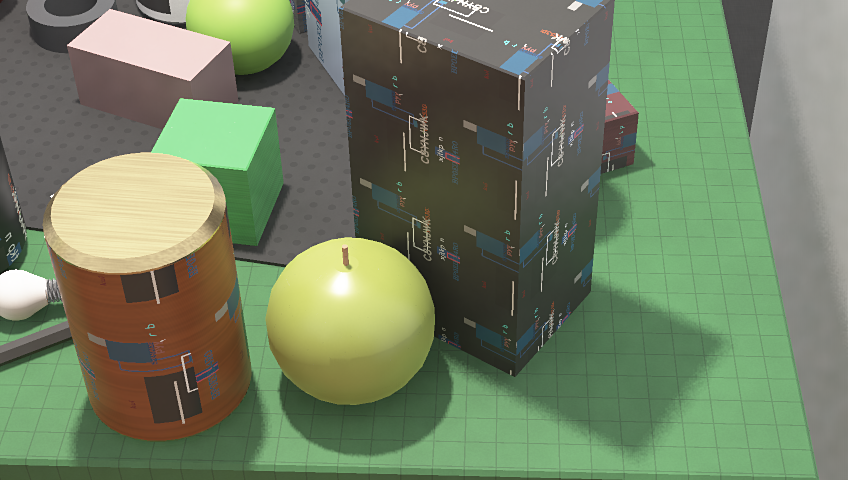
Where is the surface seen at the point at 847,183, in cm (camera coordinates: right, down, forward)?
(39.5, -5.3, 129.4)

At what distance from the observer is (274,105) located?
79.2 centimetres

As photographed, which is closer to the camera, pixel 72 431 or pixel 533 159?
pixel 533 159

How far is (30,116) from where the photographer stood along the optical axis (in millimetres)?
789

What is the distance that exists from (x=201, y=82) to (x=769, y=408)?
345mm

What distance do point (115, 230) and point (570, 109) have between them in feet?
0.624

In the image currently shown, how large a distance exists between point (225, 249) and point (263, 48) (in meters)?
0.242

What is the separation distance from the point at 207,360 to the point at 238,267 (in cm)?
11.5

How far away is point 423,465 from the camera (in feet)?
1.969

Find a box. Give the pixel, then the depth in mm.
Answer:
(481, 156), 564 mm

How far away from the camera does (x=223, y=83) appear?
775mm

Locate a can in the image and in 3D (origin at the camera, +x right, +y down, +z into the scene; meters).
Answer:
(151, 294), at (-0.108, 0.022, 0.549)

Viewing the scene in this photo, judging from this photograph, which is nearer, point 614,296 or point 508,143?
point 508,143

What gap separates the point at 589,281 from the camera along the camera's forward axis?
0.669m

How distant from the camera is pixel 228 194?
0.683 meters

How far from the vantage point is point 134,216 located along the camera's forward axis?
21.97 inches

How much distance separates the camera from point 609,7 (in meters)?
0.563

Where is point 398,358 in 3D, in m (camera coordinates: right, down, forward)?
(-0.011, 0.050, 0.591)

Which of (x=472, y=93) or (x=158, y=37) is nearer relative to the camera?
(x=472, y=93)
